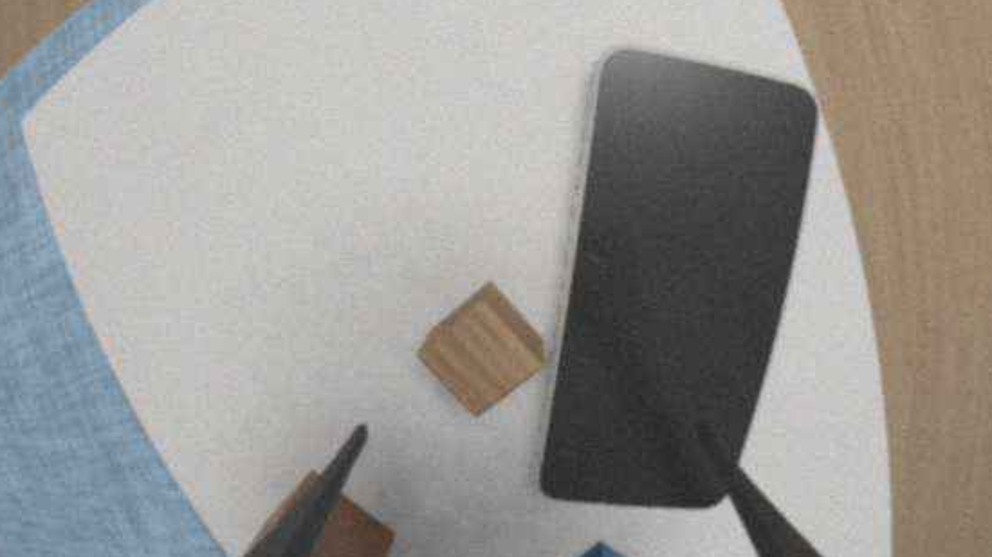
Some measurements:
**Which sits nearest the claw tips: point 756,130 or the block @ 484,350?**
The block @ 484,350 — that one's closer.

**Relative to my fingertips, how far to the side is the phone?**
Approximately 4.2 centimetres to the right.

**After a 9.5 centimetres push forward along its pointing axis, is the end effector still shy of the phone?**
no

